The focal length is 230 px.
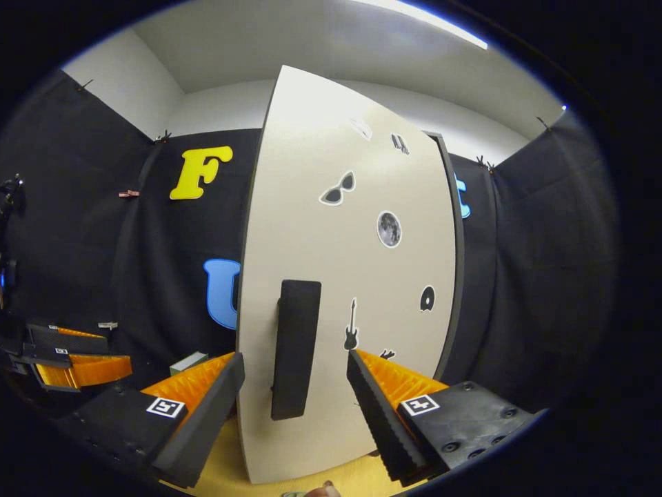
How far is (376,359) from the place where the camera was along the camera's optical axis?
0.13m

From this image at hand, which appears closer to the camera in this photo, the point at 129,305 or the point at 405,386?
the point at 405,386

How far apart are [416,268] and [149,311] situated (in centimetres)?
98.9

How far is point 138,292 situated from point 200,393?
975mm

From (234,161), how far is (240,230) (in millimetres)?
366

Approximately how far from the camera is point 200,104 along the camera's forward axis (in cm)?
102.4

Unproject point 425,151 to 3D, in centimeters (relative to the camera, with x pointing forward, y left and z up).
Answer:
(35.0, -18.2, 20.0)

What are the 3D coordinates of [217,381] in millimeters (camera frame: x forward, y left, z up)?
(92, 60, -86)

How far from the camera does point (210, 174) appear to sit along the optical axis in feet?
2.62

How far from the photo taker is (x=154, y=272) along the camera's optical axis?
0.70m

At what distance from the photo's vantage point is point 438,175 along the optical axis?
1.175ft

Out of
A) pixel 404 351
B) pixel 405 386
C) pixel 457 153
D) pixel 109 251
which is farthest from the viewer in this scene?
pixel 457 153

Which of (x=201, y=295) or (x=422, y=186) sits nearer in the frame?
(x=422, y=186)

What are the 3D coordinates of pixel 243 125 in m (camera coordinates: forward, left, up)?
(0.968, 0.439, 0.773)

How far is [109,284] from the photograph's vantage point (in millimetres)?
583

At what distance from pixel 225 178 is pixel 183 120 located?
2.661 feet

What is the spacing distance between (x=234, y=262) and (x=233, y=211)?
0.22 meters

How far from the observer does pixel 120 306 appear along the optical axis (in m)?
0.61

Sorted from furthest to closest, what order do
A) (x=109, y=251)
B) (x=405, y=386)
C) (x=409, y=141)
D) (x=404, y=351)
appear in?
(x=109, y=251) > (x=409, y=141) > (x=404, y=351) > (x=405, y=386)

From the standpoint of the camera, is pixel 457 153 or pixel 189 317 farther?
pixel 457 153

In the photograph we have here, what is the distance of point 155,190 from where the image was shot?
30.12 inches

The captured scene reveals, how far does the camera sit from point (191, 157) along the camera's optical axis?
81.5cm

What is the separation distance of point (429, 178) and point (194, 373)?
1.361ft
